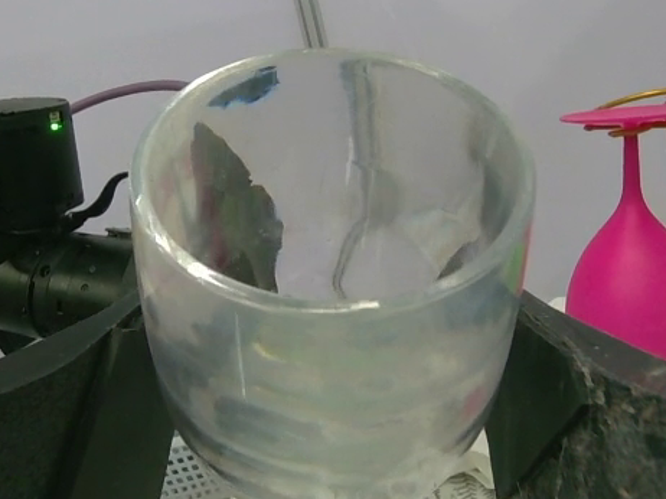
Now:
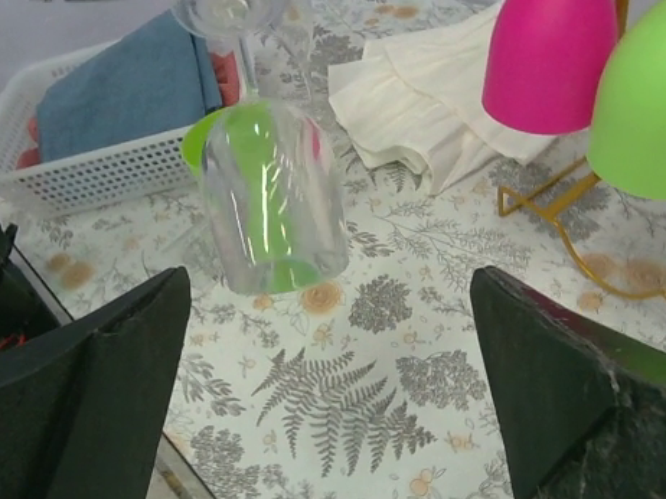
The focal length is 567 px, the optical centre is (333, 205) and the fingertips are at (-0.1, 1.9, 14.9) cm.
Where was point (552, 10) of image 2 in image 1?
[631, 273]
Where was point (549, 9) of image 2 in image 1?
[627, 272]
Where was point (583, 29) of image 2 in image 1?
out of view
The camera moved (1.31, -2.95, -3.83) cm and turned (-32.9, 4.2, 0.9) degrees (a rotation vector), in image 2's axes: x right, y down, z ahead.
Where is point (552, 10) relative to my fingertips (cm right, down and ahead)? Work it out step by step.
Match in image 1: (631, 273)
Lens distortion: small
Corrected for the turn = (631, 273) rotated by (32.9, -4.2, -0.9) degrees = (605, -74)
Shift in y = -74 - 10 = -84 px
Pixels from centre = -74 - 205 = -279 px
Depth = (focal length × move down - pixels from centre × move ahead) / shift = (567 × (-2.95) - (-279) × (-3.83)) / (-84) = (-1672.65 - 1068.57) / (-84) = -2741.22 / (-84) = 32.6 cm
Right of the camera = (x - centre x) × depth / focal length = (552 - 333) × 32.6 / 567 = 12.6 cm
Down from the camera = (y - centre y) × depth / focal length = (10 - 205) × 32.6 / 567 = -11.2 cm
Offset = (right, down, depth) - fingertips = (12.6, -11.2, 32.6) - (-0.1, 1.9, 14.9) = (12.7, -13.1, 17.7) cm
Would closing now pinch that exact spot? no
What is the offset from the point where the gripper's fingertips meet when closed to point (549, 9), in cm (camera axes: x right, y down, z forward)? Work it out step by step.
Match in image 1: (627, 272)
Lens distortion: small
Corrected for the turn = (627, 272) rotated by (32.9, -4.2, -0.9) degrees = (602, -75)
Shift in y = -75 - 9 = -84 px
Pixels from centre = -75 - 205 = -280 px
Depth = (focal length × move down - pixels from centre × move ahead) / shift = (567 × (-2.95) - (-280) × (-3.83)) / (-84) = (-1672.65 - 1072.4) / (-84) = -2745.05 / (-84) = 32.7 cm
Right of the camera ≈ 12.6 cm
Down from the camera ≈ -11.4 cm
Offset = (right, down, depth) - fingertips = (12.6, -11.4, 32.7) - (-0.1, 1.9, 14.9) = (12.7, -13.3, 17.8) cm
Would closing now pinch that exact spot? no
